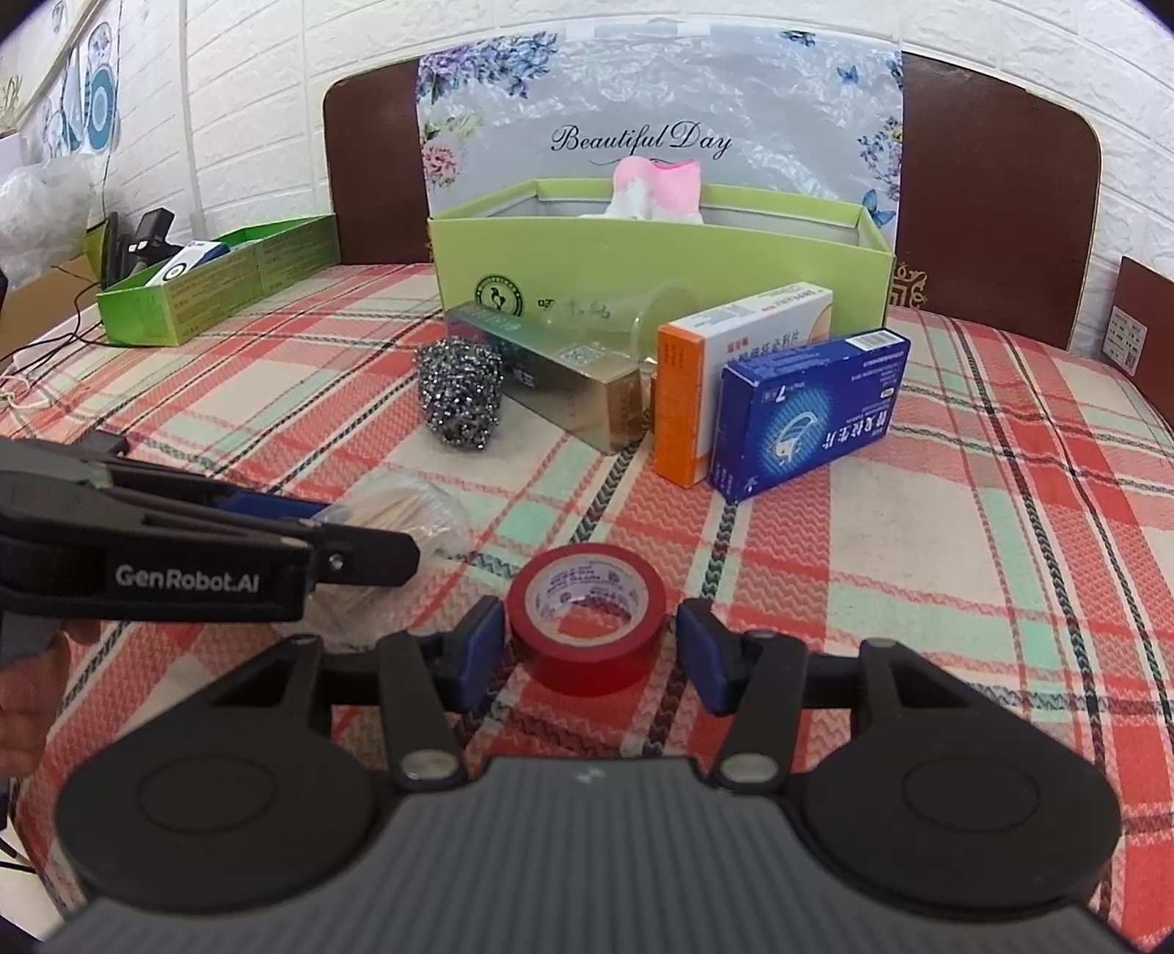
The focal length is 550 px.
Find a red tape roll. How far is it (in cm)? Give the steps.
Location: (580, 574)
Opposite edges: (514, 636), (665, 601)
Apparent span = sqrt((665 - 514)^2 + (636 - 601)^2) = 155 px
Physical span ≈ 4.1 cm
Depth = focal length * physical span / apparent span = 550 * 4.1 / 155 = 14.5 cm
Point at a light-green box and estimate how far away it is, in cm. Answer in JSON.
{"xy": [515, 249], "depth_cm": 30.4}
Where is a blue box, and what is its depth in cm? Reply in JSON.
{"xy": [797, 409], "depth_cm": 20.1}
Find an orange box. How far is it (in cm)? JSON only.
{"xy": [695, 346], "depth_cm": 18.9}
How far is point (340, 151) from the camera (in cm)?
54.4
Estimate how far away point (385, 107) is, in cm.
49.0
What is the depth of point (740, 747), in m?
0.061
